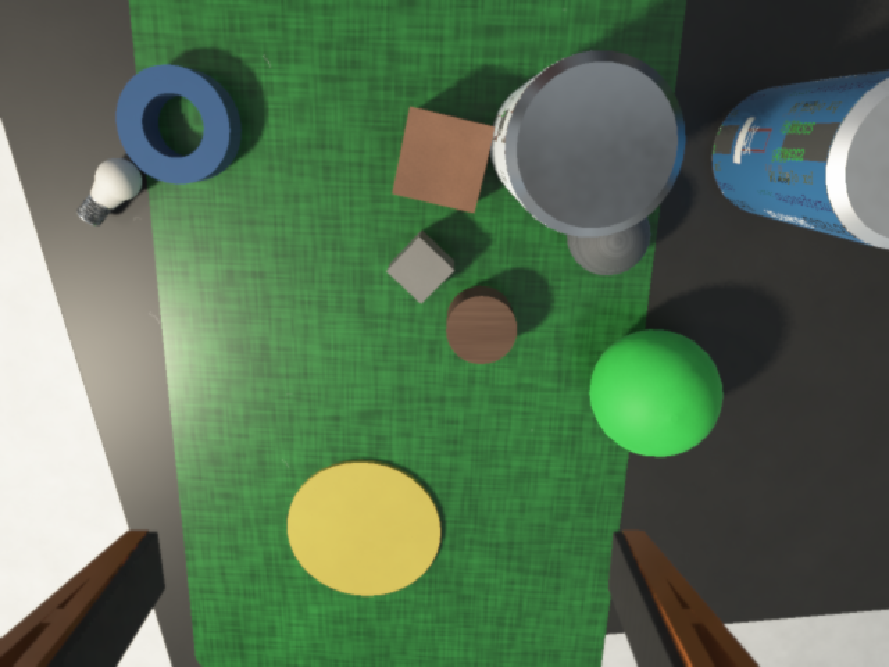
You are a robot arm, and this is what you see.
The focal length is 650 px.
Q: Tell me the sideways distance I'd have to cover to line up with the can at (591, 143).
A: The left/right gap between the gripper fingers and the can at (591, 143) measures 6.5 cm right.
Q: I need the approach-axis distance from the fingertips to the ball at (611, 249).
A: Measured along the approach axis, the fingertips are short of the ball at (611, 249) by 21.8 cm.
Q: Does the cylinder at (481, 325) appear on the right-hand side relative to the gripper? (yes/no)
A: yes
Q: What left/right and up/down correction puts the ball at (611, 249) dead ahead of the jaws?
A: In its own frame, the gripper should go toward the ball at (611, 249) by 9.6 cm right and 2.4 cm up.
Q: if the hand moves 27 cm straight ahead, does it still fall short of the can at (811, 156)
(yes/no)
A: no
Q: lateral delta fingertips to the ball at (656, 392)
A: Lining my fingers up with the ball at (656, 392) takes a sideways move of 11.7 cm right.
